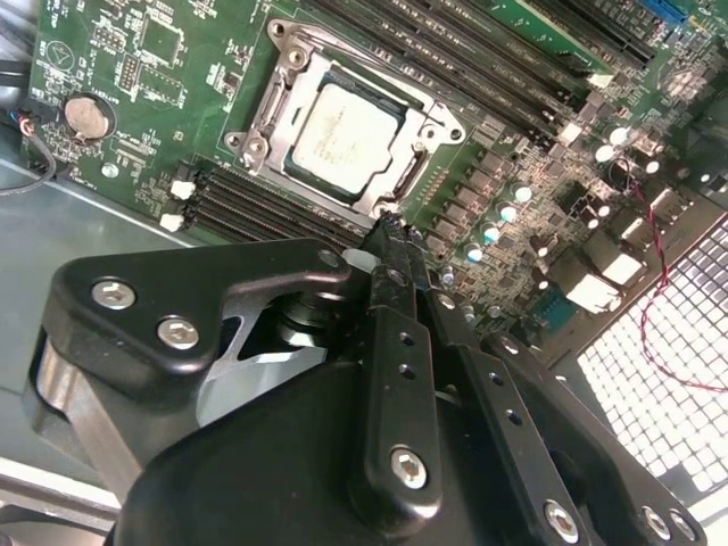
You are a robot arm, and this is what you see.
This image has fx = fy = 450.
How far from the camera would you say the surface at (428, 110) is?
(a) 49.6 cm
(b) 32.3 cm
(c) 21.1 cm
(c)
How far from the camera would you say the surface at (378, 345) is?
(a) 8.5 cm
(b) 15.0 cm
(a)
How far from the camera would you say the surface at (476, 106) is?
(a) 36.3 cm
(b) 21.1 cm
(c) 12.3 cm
(b)
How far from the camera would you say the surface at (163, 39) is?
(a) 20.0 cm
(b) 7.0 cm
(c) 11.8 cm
(a)
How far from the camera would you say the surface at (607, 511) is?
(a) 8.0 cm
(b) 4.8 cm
(a)
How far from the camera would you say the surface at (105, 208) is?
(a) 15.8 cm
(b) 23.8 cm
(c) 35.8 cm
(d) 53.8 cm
(b)
